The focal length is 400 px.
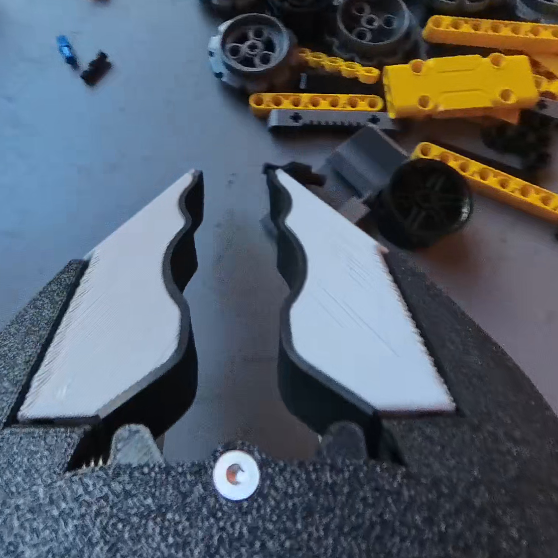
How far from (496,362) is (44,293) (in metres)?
0.087

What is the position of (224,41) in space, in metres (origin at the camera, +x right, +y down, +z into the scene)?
(-0.024, -0.104, 0.160)

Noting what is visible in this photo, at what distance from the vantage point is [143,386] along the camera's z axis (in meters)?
0.068

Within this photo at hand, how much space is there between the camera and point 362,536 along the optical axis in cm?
5.3

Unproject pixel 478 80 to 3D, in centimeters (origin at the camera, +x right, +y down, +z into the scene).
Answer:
(8.0, -8.1, 16.0)

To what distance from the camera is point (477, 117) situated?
0.172 m

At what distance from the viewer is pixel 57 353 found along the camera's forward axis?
71 millimetres

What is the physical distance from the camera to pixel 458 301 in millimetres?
164

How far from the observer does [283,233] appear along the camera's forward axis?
105 millimetres

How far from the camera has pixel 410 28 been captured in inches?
6.51

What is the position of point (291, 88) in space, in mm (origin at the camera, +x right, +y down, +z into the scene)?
(5, -86, 171)

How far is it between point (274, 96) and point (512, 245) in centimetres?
11.3

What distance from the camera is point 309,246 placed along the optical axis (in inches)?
3.93

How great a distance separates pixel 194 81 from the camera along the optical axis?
0.171 meters
